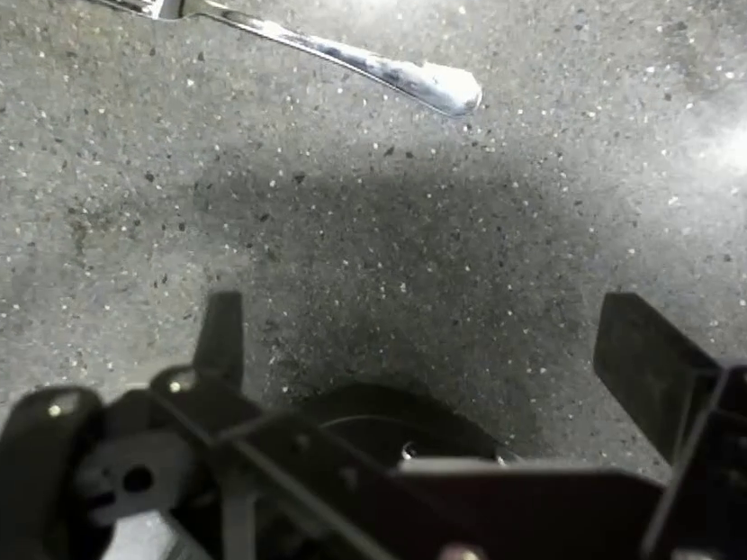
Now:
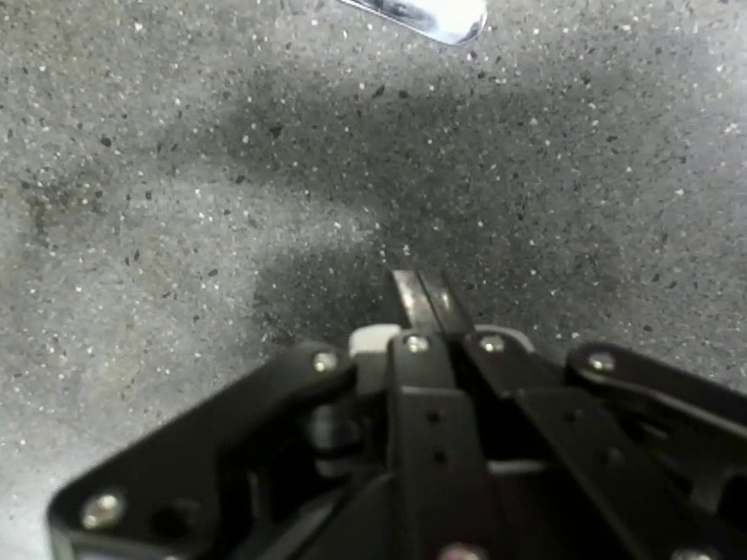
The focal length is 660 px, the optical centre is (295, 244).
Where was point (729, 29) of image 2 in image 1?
[672, 121]
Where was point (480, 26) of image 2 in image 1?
[475, 104]
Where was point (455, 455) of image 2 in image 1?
on the gripper
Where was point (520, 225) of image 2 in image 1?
[500, 271]
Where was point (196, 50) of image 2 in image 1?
[238, 106]
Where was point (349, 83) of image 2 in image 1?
[365, 142]
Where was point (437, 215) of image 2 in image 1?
[431, 259]
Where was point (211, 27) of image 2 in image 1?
[252, 88]
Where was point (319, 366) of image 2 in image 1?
on the gripper
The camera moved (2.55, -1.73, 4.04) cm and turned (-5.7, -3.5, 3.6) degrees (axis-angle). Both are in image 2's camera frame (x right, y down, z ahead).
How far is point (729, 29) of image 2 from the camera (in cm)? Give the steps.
Match in image 1: (672, 121)
Lens distortion: small
Without the rotation = (672, 121) rotated by (5.7, 3.5, -3.6) degrees = (727, 19)
Shift in y = 19 - 29 = -10 px
Pixels from centre = 19 - 244 = -225 px
Depth = (focal length · move down - pixels from centre · move ahead) / shift = (660 · (-1.73) - (-225) · 4.04) / (-10) = (-1141.8 - (-909)) / (-10) = -232.8 / (-10) = 23.3 cm
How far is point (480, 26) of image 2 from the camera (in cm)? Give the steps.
Match in image 1: (475, 104)
Lens distortion: small
Without the rotation = (475, 104) rotated by (5.7, 3.5, -3.6) degrees = (513, 17)
Shift in x = 513 - 480 = 33 px
Pixels from centre = 513 - 295 = 218 px
Depth = (focal length · move right - pixels from centre · move ahead) / shift = (660 · 2.55 - 218 · 4.04) / 33 = (1683 - 880.72) / 33 = 802.28 / 33 = 24.3 cm
